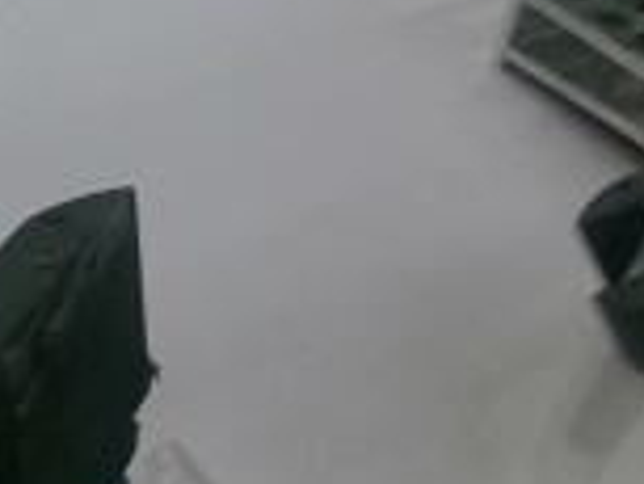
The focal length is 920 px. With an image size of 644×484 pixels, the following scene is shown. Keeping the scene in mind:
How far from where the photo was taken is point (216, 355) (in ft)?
0.916

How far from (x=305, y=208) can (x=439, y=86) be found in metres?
0.102

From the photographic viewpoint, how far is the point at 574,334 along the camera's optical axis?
0.988ft

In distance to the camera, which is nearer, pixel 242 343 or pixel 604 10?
pixel 242 343

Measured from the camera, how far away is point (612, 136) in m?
0.381

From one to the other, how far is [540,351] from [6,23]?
0.856 feet

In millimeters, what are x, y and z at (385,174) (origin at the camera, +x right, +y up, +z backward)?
(25, 26, -349)

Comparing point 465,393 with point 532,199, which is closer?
point 465,393

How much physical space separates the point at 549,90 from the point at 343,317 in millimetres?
168

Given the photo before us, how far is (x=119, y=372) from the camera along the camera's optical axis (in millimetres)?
93

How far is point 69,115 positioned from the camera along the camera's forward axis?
353 millimetres

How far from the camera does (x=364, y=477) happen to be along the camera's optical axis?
255mm

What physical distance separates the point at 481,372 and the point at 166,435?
99 millimetres

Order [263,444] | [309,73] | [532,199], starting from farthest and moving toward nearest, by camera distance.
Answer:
1. [309,73]
2. [532,199]
3. [263,444]

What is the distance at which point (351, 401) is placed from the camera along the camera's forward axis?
0.273 m

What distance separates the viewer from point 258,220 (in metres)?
0.323

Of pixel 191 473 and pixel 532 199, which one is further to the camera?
pixel 532 199

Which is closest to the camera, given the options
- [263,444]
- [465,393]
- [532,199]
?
[263,444]

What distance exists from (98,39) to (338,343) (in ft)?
0.611

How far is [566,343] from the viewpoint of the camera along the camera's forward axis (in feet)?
0.977

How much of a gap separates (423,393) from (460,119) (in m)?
0.143

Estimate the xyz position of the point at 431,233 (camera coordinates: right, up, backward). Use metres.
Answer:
(0.040, 0.003, -0.328)

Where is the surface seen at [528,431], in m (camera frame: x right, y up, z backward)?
(0.062, -0.057, -0.272)
